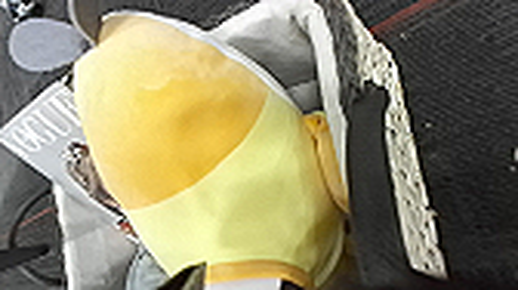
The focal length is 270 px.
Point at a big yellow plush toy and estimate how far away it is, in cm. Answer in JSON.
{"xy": [214, 158], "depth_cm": 15.3}
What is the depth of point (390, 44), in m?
0.277
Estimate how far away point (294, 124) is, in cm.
17.6
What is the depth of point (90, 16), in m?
0.132
